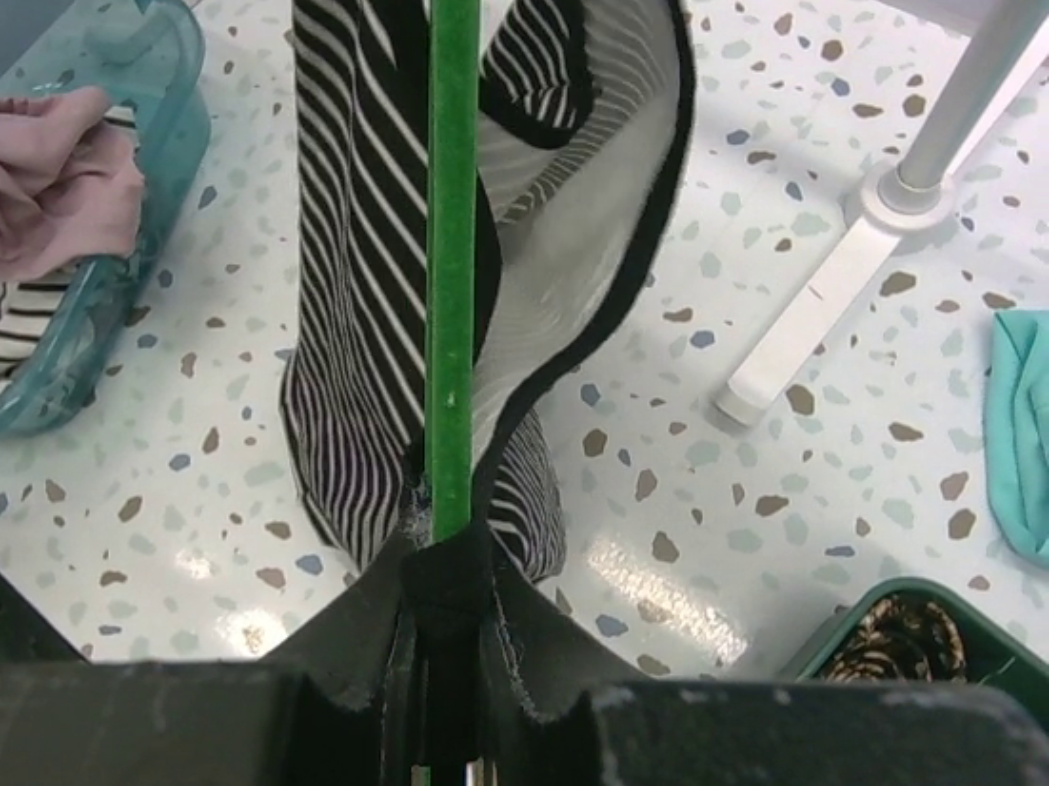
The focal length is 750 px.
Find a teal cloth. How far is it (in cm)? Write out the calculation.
Position in the image: (1017, 398)
Opposite edges: (1016, 311), (1016, 550)
Size in pixels = 550 - 311 = 239 px
Real size ≈ 14.2 cm
Depth = focal length · real size / size in pixels = 750 · 14.2 / 239 = 44.6 cm
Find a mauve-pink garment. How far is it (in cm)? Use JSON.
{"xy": [14, 185], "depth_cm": 47.5}
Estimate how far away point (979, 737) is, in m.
0.032
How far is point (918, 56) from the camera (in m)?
0.522
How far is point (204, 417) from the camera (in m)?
0.522
